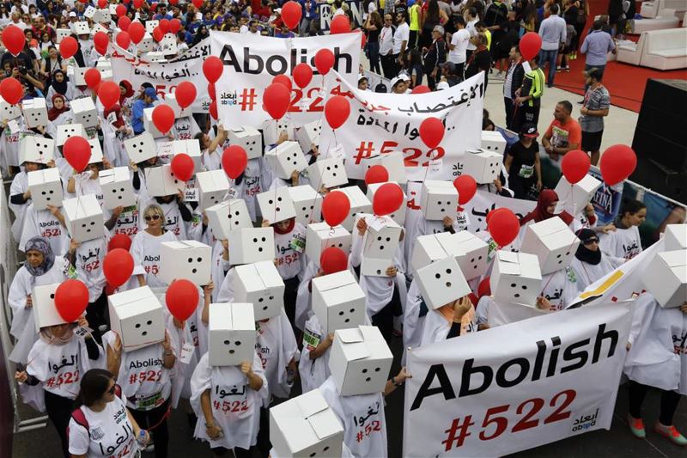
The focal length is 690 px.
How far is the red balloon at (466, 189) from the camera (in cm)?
684.0
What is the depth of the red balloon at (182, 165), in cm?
691.8
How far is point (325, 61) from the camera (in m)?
9.438
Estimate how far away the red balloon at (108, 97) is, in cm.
913.3
